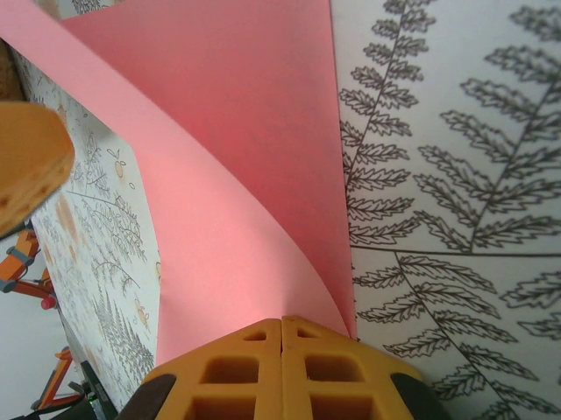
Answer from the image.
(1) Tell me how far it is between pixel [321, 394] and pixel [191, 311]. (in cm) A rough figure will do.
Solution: The distance from pixel [321, 394] to pixel [191, 311] is 9 cm.
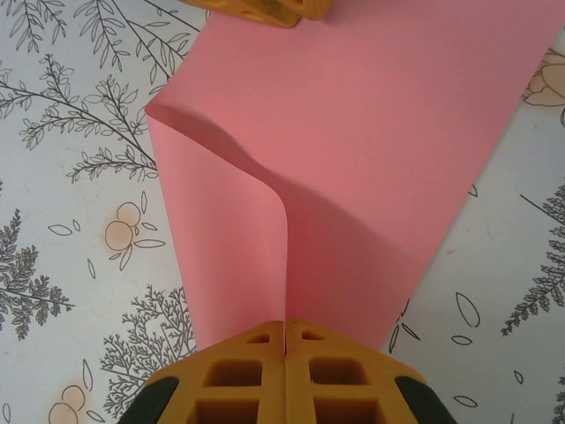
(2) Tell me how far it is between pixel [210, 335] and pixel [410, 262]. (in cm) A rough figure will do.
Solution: The distance from pixel [210, 335] to pixel [410, 262] is 6 cm.
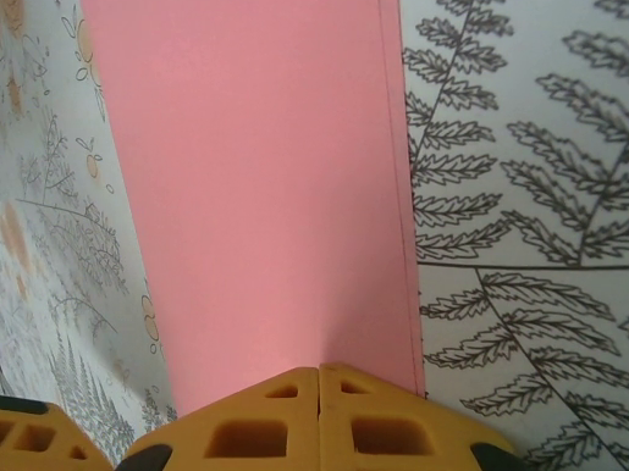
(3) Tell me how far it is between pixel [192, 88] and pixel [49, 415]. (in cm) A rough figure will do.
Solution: The distance from pixel [192, 88] to pixel [49, 415] is 12 cm.
